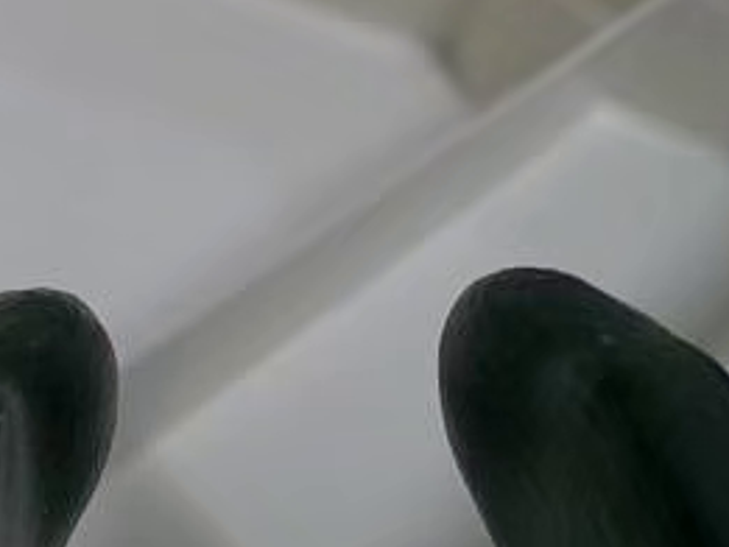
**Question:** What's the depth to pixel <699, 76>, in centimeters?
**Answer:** It's roughly 23.7 cm from the lens.

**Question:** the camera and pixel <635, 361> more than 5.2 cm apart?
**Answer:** yes

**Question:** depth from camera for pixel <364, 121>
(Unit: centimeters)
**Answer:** About 22.1 cm from the camera.

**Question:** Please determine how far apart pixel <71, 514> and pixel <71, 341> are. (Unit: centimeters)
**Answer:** Roughly 1.4 cm.

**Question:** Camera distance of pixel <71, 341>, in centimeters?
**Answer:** Its depth is about 8.8 cm.

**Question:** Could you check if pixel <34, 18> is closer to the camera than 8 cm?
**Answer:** no

